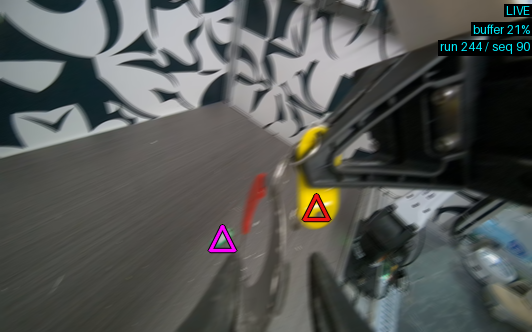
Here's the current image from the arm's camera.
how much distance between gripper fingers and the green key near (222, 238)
around 34.3 centimetres

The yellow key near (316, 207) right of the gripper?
yes

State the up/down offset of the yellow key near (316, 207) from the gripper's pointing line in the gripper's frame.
2.6 centimetres up

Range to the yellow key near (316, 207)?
around 9.3 centimetres

